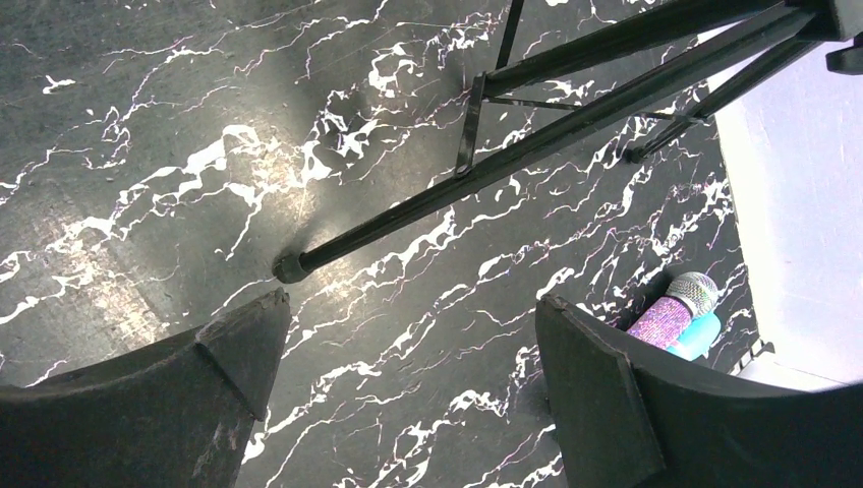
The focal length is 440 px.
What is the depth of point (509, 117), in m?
0.393
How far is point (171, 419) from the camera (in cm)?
8.1
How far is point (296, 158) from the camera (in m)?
0.313
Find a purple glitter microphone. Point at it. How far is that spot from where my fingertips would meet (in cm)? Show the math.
Where the fingertips would meet: pixel (408, 300), depth ≈ 14.9 cm
Purple glitter microphone: pixel (687, 302), depth ≈ 48.4 cm
Ahead = object depth − fingertip depth = 48.4 − 14.9 = 33.5 cm
Right of the fingertips ≈ 29.0 cm
Down from the fingertips ≈ 4.2 cm
Total distance = √(ahead² + right² + down²) = √(33.5² + 29.0² + 4.2²) = 44.5 cm
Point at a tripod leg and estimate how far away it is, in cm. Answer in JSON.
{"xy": [789, 56], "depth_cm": 21.6}
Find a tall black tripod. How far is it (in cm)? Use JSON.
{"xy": [783, 27], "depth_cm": 15.2}
